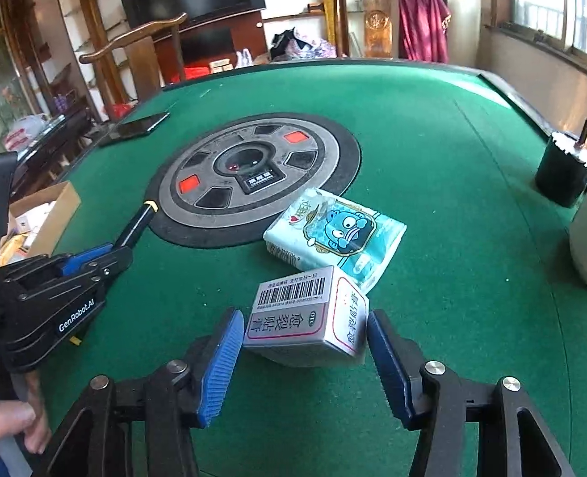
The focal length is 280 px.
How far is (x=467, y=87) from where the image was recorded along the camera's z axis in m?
0.36

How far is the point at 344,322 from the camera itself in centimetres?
9.9

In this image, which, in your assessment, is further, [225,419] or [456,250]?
[456,250]

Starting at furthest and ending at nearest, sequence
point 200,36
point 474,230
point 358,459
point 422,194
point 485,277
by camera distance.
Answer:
point 200,36 → point 422,194 → point 474,230 → point 485,277 → point 358,459

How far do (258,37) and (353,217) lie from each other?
2.20 meters

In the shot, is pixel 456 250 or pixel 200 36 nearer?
pixel 456 250

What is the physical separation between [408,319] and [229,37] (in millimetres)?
2355

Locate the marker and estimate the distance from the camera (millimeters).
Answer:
[138,222], 215 millimeters

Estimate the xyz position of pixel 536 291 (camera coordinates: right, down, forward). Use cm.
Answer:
(15.9, 3.3, 12.6)

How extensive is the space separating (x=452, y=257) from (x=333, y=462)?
0.14 metres

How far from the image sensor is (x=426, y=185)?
205 mm

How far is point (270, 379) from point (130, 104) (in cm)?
291.0

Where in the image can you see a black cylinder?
(564, 171)

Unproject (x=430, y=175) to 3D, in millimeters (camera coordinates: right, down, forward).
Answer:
(117, -55, 213)

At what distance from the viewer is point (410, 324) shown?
134mm

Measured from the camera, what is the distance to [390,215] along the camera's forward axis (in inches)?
7.44

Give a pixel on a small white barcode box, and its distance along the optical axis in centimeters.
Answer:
[308, 314], 10.0 centimeters

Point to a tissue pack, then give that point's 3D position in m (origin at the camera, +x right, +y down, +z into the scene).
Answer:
[339, 234], at (0.026, -0.003, 0.158)

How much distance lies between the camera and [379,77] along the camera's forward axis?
1.326 ft

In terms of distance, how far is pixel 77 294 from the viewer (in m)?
0.12

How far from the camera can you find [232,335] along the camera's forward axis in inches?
3.82
